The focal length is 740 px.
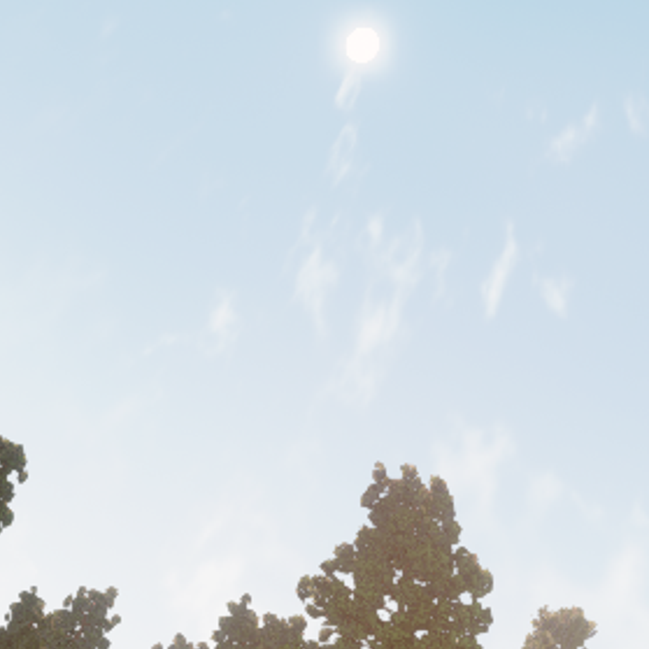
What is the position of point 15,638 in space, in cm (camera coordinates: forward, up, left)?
(5577, -2555, 2508)

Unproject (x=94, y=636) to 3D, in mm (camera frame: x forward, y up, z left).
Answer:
(64327, -28621, 21184)

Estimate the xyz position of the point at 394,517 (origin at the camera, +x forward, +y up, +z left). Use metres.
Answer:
(72.56, -18.48, -5.93)

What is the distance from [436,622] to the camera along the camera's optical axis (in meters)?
64.1

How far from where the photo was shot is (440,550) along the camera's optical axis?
6664cm

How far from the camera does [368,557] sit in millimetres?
67557

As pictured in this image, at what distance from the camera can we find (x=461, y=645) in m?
62.7

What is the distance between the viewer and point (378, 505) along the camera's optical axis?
7198 cm

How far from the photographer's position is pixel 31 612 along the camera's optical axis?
191ft

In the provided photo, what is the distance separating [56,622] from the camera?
214 ft

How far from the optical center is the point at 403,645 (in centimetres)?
5896

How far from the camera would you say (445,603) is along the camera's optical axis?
6416cm
